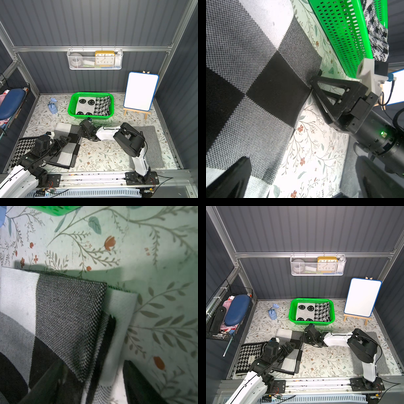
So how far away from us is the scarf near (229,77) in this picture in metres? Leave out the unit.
0.117
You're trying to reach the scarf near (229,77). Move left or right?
left
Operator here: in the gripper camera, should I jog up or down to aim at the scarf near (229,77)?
up
